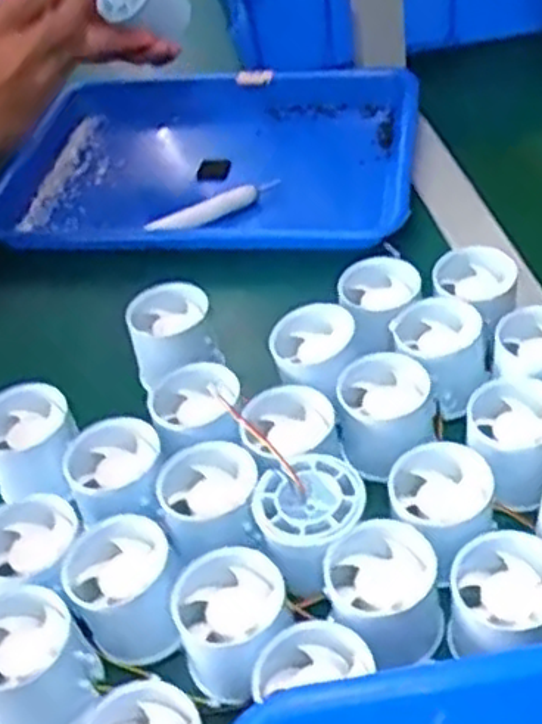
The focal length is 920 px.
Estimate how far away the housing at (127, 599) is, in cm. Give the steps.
Endpoints: (128, 513), (128, 665)
Real size ≈ 7.4 cm
Size in pixels = 665 − 513 = 152 px
Depth = focal length × real size ÷ size in pixels = 920 × 7.4 ÷ 152 = 44.8 cm
